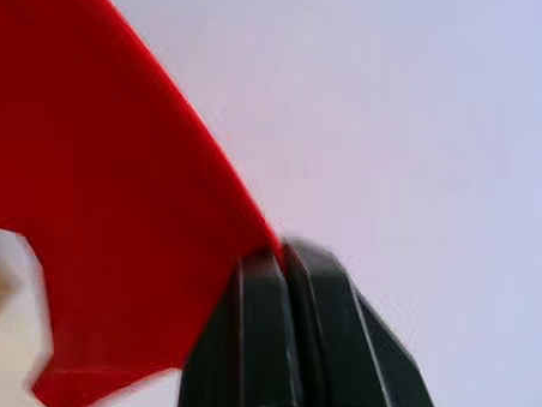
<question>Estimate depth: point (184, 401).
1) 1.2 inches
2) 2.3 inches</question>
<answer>2)</answer>
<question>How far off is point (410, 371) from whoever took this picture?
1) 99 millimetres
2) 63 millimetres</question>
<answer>2)</answer>
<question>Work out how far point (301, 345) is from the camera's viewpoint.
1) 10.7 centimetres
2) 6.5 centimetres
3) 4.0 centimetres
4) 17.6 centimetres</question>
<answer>2)</answer>
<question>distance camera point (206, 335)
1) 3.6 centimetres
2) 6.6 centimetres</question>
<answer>2)</answer>
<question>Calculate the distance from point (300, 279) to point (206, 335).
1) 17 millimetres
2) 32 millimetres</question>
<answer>1)</answer>
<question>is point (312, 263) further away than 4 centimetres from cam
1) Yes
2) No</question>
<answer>1)</answer>
